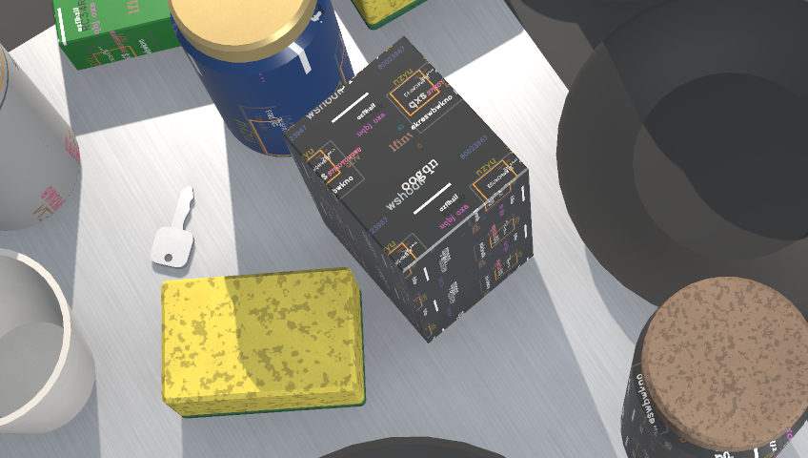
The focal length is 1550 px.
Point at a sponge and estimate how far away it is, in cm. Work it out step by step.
Pixel: (262, 343)
Edges: (161, 350), (362, 336)
Apparent span = √((362 − 161)² + (350 − 336)²) = 201 px
True span ≈ 8.9 cm
Distance from the camera = focal length × true span / apparent span = 1550 × 8.9 / 201 = 68.6 cm
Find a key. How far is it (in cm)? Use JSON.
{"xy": [175, 237], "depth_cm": 73.6}
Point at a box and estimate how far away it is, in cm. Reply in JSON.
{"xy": [415, 187], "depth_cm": 60.6}
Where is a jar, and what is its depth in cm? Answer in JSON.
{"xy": [717, 374], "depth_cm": 55.2}
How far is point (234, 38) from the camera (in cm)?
62.8
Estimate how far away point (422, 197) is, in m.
0.60
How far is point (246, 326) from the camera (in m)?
0.68
